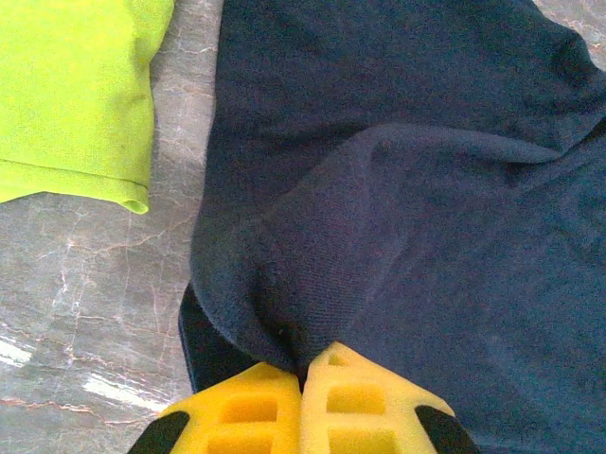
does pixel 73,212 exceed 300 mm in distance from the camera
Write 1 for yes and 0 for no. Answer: 0
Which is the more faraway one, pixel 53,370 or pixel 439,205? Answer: pixel 439,205
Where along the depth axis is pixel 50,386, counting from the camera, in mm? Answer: 183 mm
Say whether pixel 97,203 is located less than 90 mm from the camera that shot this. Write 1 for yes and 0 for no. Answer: 0
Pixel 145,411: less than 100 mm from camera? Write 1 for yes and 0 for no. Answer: 0
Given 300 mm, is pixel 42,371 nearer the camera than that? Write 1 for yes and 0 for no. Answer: 1
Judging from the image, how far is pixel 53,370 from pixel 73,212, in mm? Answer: 79 mm
